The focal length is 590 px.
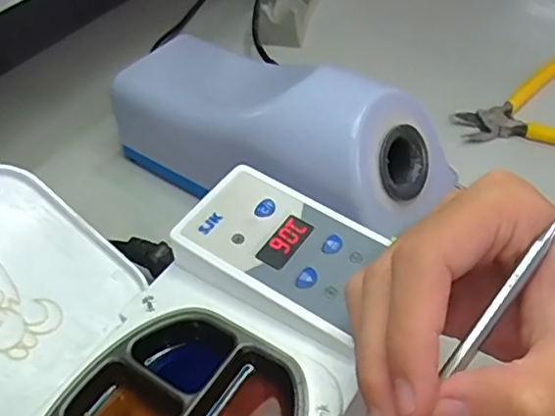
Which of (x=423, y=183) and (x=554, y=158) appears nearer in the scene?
(x=423, y=183)

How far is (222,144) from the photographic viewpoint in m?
0.334

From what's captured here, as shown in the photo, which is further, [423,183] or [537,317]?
[423,183]

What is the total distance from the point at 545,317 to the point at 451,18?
0.526 meters

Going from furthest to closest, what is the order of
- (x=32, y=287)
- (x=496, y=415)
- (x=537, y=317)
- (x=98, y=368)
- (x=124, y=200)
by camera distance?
(x=124, y=200) > (x=32, y=287) > (x=98, y=368) > (x=537, y=317) > (x=496, y=415)

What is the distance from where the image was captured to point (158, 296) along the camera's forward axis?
270 mm

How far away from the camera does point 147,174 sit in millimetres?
403

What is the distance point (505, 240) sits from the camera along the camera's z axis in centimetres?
18.6

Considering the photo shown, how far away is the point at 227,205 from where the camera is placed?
0.285 metres

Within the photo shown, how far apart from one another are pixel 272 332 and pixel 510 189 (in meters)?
0.117

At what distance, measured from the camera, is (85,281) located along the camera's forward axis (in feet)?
0.954

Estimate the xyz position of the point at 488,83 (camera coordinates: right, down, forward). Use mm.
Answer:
(221, -130, 617)

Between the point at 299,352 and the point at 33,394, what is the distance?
12.0cm

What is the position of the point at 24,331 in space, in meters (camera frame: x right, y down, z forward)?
(-0.117, 0.057, 0.271)

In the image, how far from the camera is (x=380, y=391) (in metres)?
0.177

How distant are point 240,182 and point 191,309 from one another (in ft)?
0.234

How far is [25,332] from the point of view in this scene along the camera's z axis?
0.888 ft

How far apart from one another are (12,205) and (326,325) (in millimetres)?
168

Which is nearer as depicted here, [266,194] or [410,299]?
[410,299]

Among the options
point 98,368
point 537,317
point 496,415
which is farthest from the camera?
point 98,368

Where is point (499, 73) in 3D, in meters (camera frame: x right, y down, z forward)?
(0.228, -0.138, 0.604)

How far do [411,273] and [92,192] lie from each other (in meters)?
0.282

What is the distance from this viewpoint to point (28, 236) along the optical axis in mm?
290
